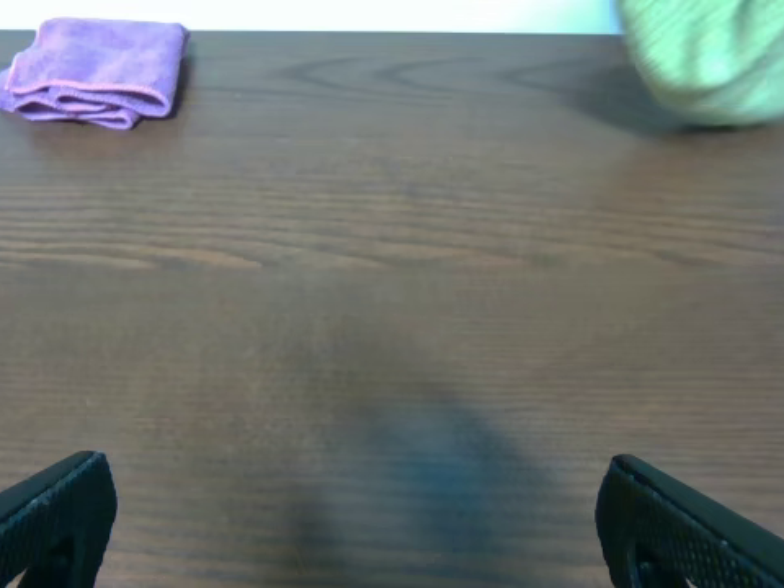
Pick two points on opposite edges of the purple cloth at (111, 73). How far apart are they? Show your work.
True size: about 12.6 cm
Endpoints: (10, 67), (176, 78)
Size in pixels = sqrt((176 - 10)^2 + (78 - 67)^2) = 166 px
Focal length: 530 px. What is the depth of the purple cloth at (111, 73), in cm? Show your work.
Depth = focal length * true size / size in pixels = 530 * 12.6 / 166 = 40.2 cm
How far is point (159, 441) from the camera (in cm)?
23.6
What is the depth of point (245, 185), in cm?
36.6
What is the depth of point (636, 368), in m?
0.267
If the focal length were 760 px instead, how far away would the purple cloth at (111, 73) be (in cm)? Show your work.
Depth = focal length * true size / size in pixels = 760 * 12.6 / 166 = 57.7 cm
